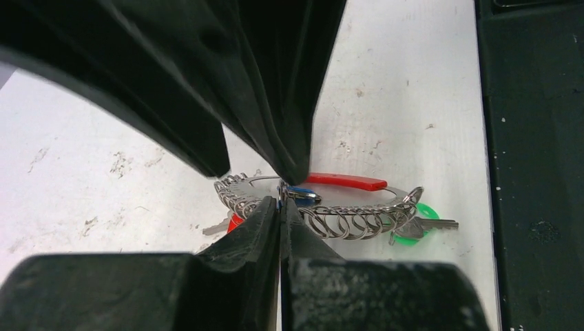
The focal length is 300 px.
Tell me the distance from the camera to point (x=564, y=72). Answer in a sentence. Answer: I'd say 22.6 cm.
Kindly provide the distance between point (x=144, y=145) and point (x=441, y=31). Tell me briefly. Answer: Around 32.7 cm, point to point.
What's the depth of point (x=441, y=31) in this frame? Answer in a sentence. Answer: It's roughly 28.1 cm from the lens.
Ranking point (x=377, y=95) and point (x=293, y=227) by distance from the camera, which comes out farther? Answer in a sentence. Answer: That's point (x=377, y=95).
